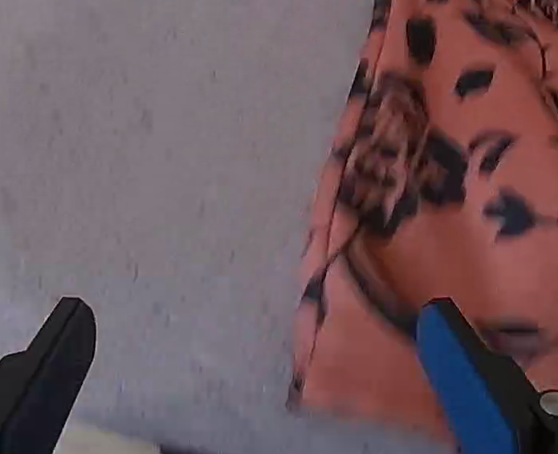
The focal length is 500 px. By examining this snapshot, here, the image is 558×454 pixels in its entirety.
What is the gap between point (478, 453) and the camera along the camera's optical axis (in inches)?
3.08

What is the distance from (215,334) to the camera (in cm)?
17.8

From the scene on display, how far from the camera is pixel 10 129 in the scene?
0.20m

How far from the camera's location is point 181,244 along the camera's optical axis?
188 millimetres

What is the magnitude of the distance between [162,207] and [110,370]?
6.7cm

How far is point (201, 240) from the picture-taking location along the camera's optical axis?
18.9cm

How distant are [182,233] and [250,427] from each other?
7.9 centimetres

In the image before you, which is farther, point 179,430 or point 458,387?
point 179,430

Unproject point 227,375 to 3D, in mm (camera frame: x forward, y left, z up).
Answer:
(176, 18, -55)

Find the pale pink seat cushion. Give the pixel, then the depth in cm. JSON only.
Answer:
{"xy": [62, 70], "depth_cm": 21.2}

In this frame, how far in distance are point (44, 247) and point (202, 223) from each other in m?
0.07

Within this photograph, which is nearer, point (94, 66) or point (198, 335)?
point (198, 335)

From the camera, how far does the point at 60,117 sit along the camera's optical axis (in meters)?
0.20

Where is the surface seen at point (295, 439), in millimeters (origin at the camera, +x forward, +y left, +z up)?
(173, -7, -81)

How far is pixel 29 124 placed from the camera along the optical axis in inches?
7.90

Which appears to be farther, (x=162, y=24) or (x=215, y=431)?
(x=162, y=24)

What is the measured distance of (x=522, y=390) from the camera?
0.08 m

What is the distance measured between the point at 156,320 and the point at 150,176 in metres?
0.06
